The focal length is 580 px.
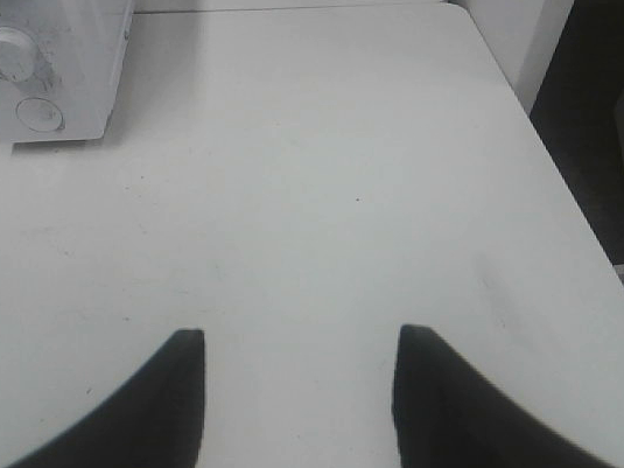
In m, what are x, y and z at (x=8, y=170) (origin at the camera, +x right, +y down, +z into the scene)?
(-0.262, -0.054, 0.501)

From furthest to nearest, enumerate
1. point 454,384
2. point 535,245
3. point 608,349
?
point 535,245 > point 608,349 > point 454,384

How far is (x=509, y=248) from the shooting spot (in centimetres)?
46.1

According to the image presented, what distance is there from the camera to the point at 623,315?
42.4 centimetres

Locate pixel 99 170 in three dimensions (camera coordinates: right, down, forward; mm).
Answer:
(-184, -55, 503)

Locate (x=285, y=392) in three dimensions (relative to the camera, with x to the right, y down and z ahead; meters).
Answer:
(-0.017, 0.101, 0.376)

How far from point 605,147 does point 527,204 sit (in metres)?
1.441

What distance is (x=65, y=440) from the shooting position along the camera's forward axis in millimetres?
77

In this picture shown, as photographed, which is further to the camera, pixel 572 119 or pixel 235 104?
pixel 572 119

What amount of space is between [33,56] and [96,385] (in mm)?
245

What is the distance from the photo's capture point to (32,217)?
0.467m

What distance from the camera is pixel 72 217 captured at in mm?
468

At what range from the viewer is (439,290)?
0.432 m

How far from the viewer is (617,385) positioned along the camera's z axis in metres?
0.388

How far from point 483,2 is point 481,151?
231mm

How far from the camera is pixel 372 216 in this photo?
0.478 m

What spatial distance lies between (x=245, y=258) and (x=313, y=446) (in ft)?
0.493

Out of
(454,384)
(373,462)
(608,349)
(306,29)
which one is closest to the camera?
(454,384)

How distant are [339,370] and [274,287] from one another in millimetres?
79

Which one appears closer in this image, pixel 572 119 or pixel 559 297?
pixel 559 297

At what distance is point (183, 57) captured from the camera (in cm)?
62.1

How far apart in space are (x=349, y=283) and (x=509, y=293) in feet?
0.382

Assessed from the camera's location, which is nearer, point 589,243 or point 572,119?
point 589,243
